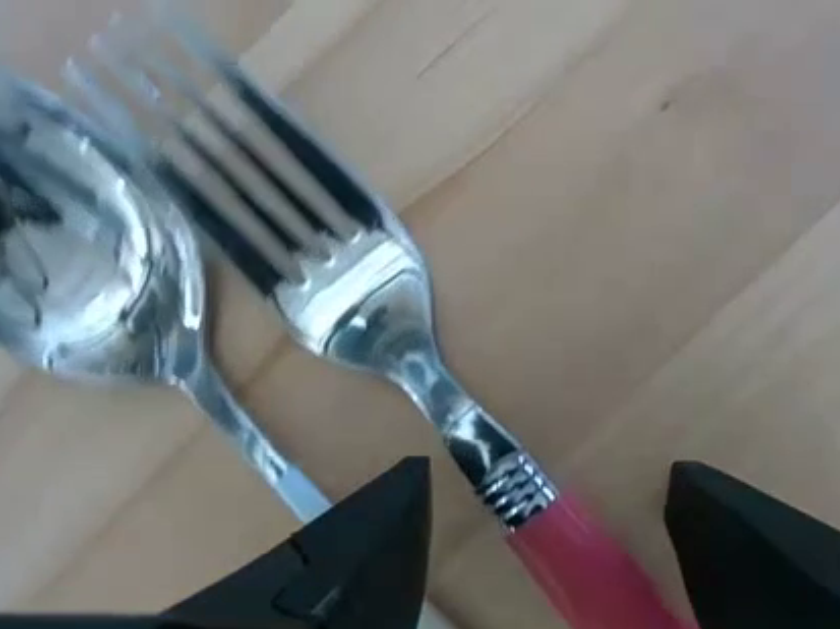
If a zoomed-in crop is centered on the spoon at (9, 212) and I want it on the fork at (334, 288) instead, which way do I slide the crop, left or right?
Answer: right
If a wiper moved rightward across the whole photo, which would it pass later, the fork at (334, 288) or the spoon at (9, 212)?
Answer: the fork
